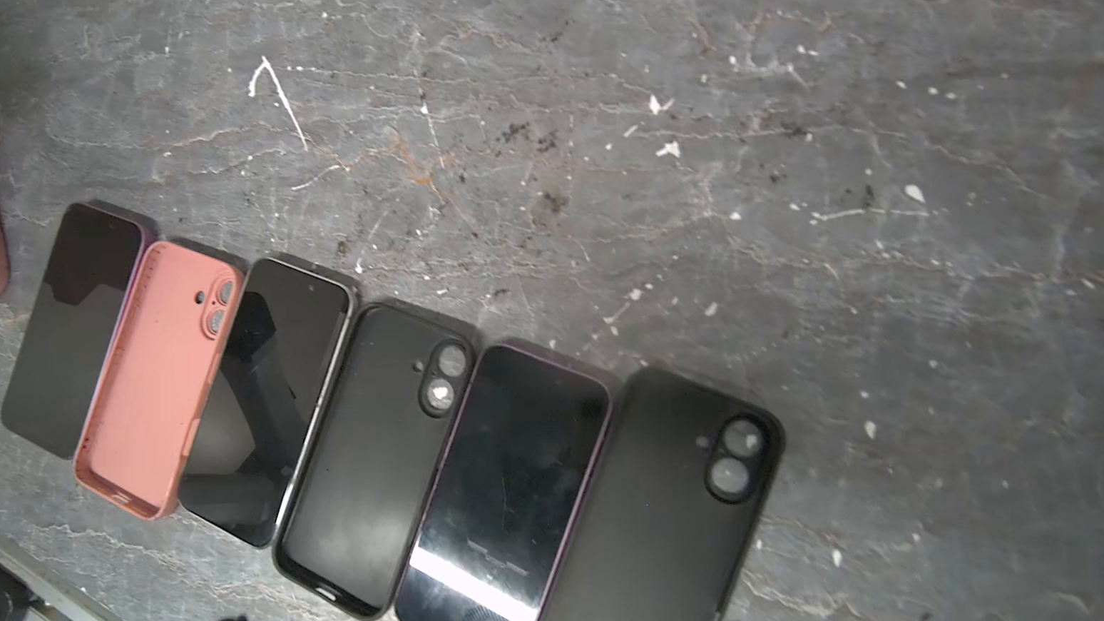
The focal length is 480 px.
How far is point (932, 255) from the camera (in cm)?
22.0
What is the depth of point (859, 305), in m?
0.224
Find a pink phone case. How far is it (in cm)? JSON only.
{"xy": [172, 329], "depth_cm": 29.7}
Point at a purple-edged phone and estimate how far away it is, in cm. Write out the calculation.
Pixel: (534, 410)
Opposite edges: (434, 486), (566, 533)
Size in the image = √((566 − 434)² + (533 − 486)²) = 140 px
Physical size ≈ 7.1 cm
Distance from the camera = focal length × physical size / size in the image = 480 × 7.1 / 140 = 24.3 cm
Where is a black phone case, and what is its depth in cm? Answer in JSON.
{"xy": [643, 582], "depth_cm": 23.2}
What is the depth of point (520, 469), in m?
0.244
